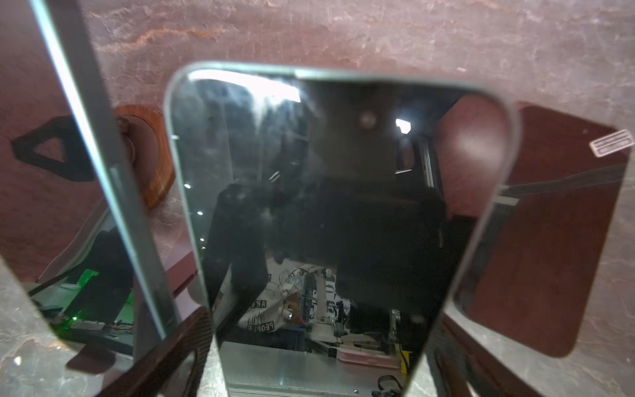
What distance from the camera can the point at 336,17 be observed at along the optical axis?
0.638ft

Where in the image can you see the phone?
(326, 206)

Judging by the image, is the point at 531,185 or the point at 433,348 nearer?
the point at 433,348

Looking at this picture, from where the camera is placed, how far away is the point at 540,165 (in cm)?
15.3

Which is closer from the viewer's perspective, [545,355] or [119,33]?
[545,355]

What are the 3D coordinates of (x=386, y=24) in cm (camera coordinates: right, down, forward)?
(6.2, -13.3, 18.8)

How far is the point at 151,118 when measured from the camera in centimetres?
19.2

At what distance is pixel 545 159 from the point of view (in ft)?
0.502

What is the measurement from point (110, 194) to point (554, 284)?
0.760 feet

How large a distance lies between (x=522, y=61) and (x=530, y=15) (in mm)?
38

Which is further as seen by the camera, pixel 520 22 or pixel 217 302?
pixel 520 22

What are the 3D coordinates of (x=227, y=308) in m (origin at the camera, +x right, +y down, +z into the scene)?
(-0.027, 0.034, 0.071)

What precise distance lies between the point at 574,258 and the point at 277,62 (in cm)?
25.4

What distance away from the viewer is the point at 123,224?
61mm

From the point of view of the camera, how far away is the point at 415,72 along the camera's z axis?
7.10 inches

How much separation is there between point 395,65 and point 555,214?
0.493 feet

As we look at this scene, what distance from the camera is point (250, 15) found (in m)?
0.204

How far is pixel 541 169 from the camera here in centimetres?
15.3
